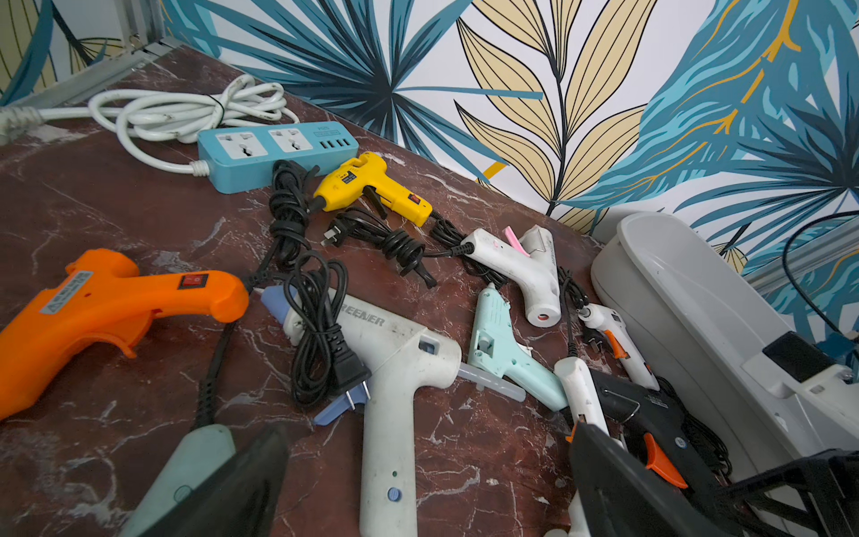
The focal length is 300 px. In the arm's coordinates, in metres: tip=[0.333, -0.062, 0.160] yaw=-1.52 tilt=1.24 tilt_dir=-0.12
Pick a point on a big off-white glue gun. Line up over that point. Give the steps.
Big off-white glue gun: at (395, 372)
Spot straight below the gripper: (322, 498)
Offset right in the picture ≈ 0.030 m
Offset up in the picture ≈ 0.071 m
Picture right, in the arm's axes = (cos(yaw), sin(yaw)) = (cos(-1.52), sin(-1.52)) = (0.051, -0.999)
Picture up, in the arm's axes = (-sin(yaw), cos(yaw)) = (0.999, 0.051)
Move = offset right × picture right + offset up × picture up = 0.030 × (0.051, -0.999) + 0.071 × (0.999, 0.051) = (0.072, -0.026) m
Target = tip + move = (0.333, -0.062) + (0.072, -0.026) = (0.405, -0.088) m
Length of the move = √(0.072² + (-0.026)²) = 0.077 m
Already lined up (within 0.02 m)? 0.077 ≥ 0.02, so no
